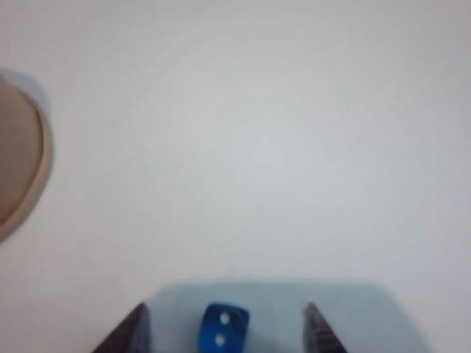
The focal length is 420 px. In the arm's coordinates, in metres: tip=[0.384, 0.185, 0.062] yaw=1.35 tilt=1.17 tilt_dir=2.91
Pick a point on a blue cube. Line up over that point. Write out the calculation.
Blue cube: pixel (225, 323)
Where the gripper would land: (229, 314)
Gap right in the picture ≈ -0.002 m
Gap up in the picture ≈ -0.002 m
Picture right, in the arm's axes = (cos(yaw), sin(yaw)) = (cos(1.35), sin(1.35)) = (0.219, 0.976)
Picture up, in the arm's axes = (-sin(yaw), cos(yaw)) = (-0.976, 0.219)
Move = gap right × picture right + gap up × picture up = -0.002 × (0.219, 0.976) + (-0.002) × (-0.976, 0.219) = (0.002, -0.002) m
Target = tip + move = (0.384, 0.185) + (0.002, -0.002) = (0.386, 0.183) m
Distance to move = √(0.002² + (-0.002)²) = 0.003 m
Lined up before the move (within 0.02 m)? 0.003 < 0.02, so yes
